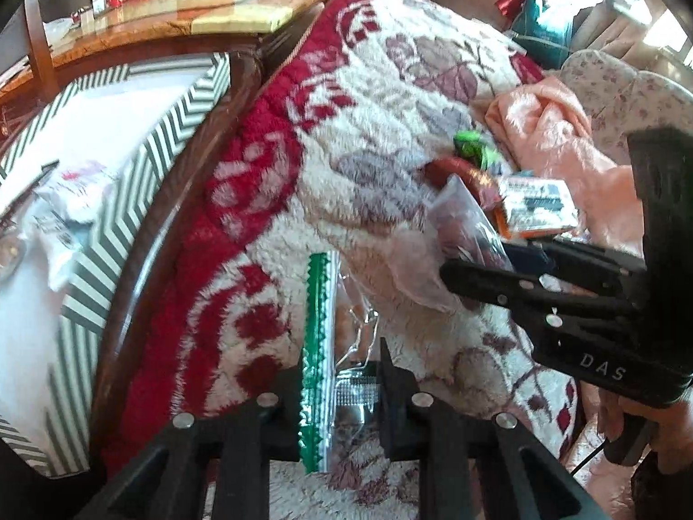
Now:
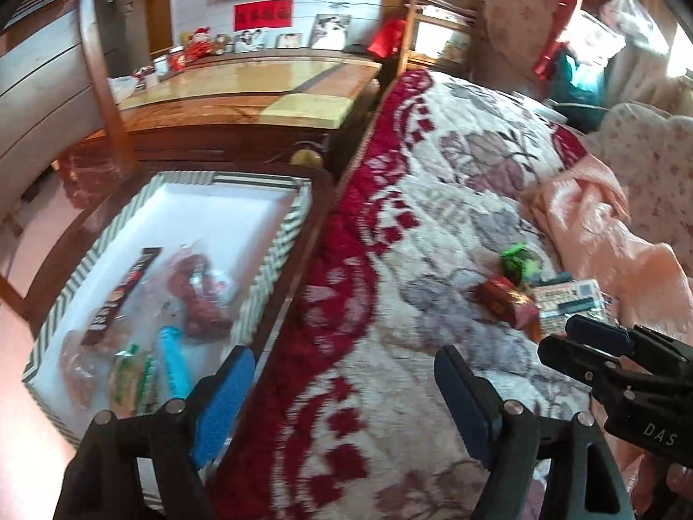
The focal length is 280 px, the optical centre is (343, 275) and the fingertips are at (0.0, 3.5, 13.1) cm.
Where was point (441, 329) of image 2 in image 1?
[384, 203]
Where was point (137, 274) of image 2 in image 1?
[31, 187]
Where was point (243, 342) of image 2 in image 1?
[124, 221]
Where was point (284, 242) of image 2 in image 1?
[189, 112]
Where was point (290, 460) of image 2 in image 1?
[190, 381]
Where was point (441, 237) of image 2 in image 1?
[382, 117]
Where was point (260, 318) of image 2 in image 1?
[153, 196]
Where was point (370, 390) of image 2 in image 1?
[292, 279]
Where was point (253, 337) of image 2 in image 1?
[142, 220]
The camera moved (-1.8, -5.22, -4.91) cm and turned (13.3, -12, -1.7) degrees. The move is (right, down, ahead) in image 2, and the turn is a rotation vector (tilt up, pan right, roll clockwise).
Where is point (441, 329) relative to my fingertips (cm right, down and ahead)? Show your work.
Match in image 1: (384, 203)
Lens distortion: too large to triangulate
Depth ~ 22.9 cm
Right of the camera ~ 8.5 cm
Down from the camera ~ 4.7 cm
From the fingertips = (right, down, depth) - fingertips = (8.5, 4.7, 22.9) - (0.0, 3.5, 13.1) = (8.5, 1.2, 9.8) cm
If I closed now, would that point be between the fingertips? no
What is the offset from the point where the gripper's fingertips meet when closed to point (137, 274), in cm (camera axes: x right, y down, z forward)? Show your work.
Match in image 1: (31, 187)
Lens distortion: too large to triangulate
Depth ~ 22.2 cm
Right of the camera ~ -20.3 cm
Down from the camera ~ -0.1 cm
From the fingertips = (right, down, depth) - fingertips = (-20.3, -0.1, 22.2) - (0.0, 3.5, 13.1) = (-20.3, -3.6, 9.1) cm
If I closed now, would that point be between the fingertips? no
